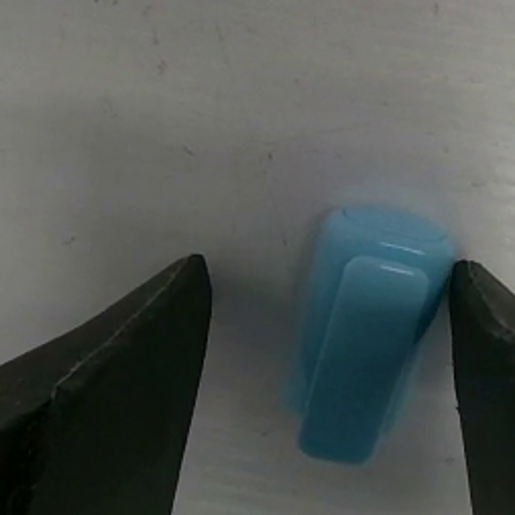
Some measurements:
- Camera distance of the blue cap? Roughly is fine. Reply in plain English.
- Roughly 5 inches from the viewpoint.
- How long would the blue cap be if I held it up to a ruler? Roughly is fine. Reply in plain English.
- Roughly 2 inches.
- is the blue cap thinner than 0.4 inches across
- No.
